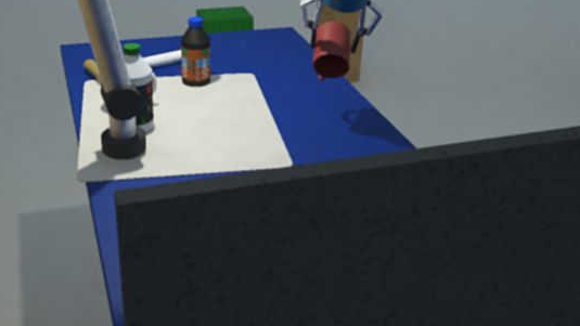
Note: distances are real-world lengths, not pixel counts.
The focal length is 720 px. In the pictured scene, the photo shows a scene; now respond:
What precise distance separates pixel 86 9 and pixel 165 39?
2.181 feet

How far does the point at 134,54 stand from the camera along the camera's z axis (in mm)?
1286

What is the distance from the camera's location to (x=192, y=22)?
147.6 centimetres

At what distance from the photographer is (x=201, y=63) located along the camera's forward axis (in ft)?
4.947

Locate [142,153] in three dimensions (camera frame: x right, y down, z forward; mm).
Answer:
(-262, -17, 1270)

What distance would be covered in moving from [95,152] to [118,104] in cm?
12.1

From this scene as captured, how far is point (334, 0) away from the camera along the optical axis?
1.208m

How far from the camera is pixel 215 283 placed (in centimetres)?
57.8

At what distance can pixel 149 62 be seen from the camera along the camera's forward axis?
159.2 centimetres

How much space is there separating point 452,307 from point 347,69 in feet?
2.358

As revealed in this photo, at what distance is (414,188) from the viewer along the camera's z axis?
1.972 feet

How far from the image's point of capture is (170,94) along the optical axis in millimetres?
1495

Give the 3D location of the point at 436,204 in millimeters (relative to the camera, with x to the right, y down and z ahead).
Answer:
(125, 35, 618)

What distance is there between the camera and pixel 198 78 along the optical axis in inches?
59.98

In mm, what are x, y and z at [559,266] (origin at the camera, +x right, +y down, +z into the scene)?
(265, 102, 717)

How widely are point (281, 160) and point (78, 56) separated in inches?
25.80
